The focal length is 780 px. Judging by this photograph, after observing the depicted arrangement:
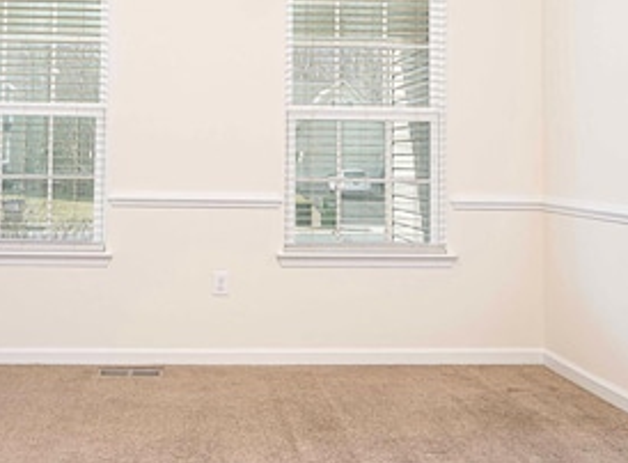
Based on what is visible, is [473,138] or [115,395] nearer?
[115,395]

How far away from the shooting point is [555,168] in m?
4.20

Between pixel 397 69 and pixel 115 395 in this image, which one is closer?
pixel 115 395

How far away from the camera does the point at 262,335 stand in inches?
163

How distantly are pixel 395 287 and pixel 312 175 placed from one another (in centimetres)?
73

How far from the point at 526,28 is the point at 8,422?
10.6 feet

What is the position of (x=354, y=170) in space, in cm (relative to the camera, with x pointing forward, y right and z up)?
(426, 21, 34)

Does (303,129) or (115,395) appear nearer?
(115,395)

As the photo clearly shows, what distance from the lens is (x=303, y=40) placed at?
4.11m

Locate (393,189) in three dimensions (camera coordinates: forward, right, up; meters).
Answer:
(4.31, 0.41, 0.24)

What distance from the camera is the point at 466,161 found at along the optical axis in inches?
168

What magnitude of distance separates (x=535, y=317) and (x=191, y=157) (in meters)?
2.01

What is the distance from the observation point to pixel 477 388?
12.8 feet

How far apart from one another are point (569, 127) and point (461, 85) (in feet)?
1.87

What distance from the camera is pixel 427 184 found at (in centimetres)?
432

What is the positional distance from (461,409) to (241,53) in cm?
199

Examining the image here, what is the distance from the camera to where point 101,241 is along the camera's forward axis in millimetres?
3997

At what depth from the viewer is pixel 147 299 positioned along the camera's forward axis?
4.03 meters

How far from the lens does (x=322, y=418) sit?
3.35m

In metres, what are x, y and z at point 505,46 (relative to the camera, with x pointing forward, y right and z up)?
(4.24, 1.01, 1.00)

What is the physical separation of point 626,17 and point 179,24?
2.10 m
